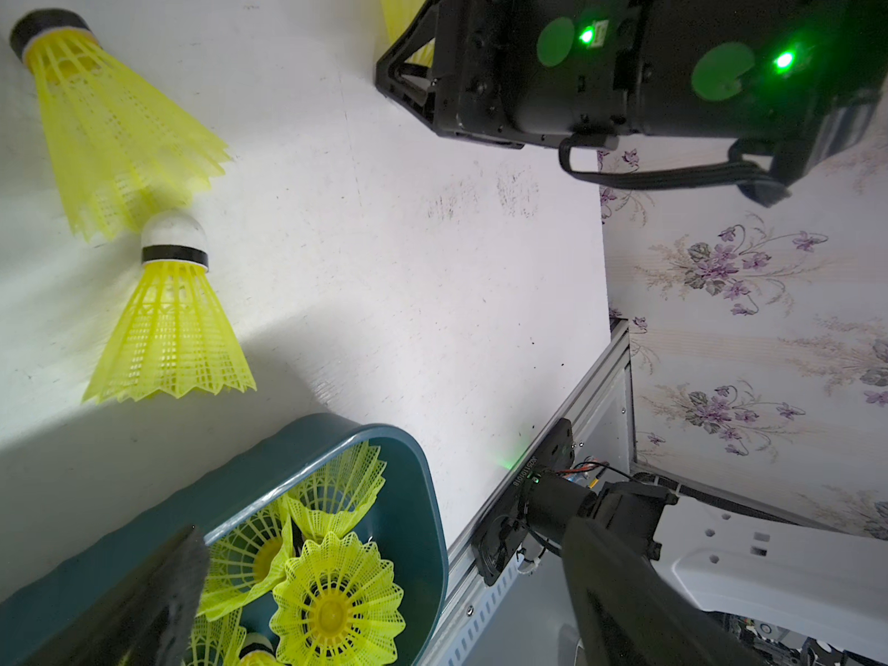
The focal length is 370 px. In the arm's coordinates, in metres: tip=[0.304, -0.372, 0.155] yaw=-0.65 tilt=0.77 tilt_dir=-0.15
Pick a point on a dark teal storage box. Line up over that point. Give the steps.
Dark teal storage box: pixel (2, 636)
Going straight down, the gripper lands at: (222, 402)
Offset right in the image ≈ -0.086 m
Offset up in the image ≈ -0.055 m
Image right, in the arm's axes = (cos(yaw), sin(yaw)) = (cos(-0.65), sin(-0.65)) = (0.796, -0.605)
Image up, in the arm's axes = (-sin(yaw), cos(yaw)) = (0.605, 0.796)
Move = offset right × image right + offset up × image up = -0.086 × (0.796, -0.605) + (-0.055) × (0.605, 0.796) = (-0.102, 0.008) m
Target = tip + move = (0.304, -0.372) + (-0.102, 0.008) = (0.202, -0.364) m
Distance to move = √((-0.102)² + 0.008²) = 0.102 m
Lined up already (within 0.02 m)? 0.102 ≥ 0.02, so no
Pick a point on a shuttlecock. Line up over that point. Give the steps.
Shuttlecock: pixel (172, 350)
Going straight down, the gripper lands at: (222, 402)
Offset right in the image ≈ -0.029 m
Offset up in the image ≈ 0.036 m
Image right, in the arm's axes = (cos(yaw), sin(yaw)) = (cos(-0.65), sin(-0.65)) = (0.796, -0.605)
Image up, in the arm's axes = (-sin(yaw), cos(yaw)) = (0.605, 0.796)
Move = offset right × image right + offset up × image up = -0.029 × (0.796, -0.605) + 0.036 × (0.605, 0.796) = (-0.001, 0.046) m
Target = tip + move = (0.304, -0.372) + (-0.001, 0.046) = (0.303, -0.326) m
Distance to move = √((-0.001)² + 0.046²) = 0.046 m
Lined up already (within 0.02 m)? 0.046 ≥ 0.02, so no
